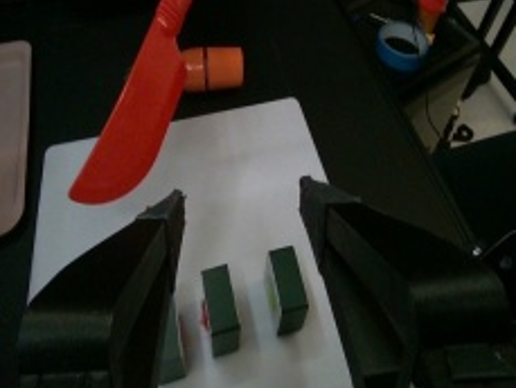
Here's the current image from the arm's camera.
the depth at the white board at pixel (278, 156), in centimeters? 32.6 cm
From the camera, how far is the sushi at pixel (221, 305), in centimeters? 22.8 cm
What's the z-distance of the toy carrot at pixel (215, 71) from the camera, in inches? 13.7 in
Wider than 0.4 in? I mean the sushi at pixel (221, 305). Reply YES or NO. YES
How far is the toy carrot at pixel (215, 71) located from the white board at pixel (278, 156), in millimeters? 90 mm
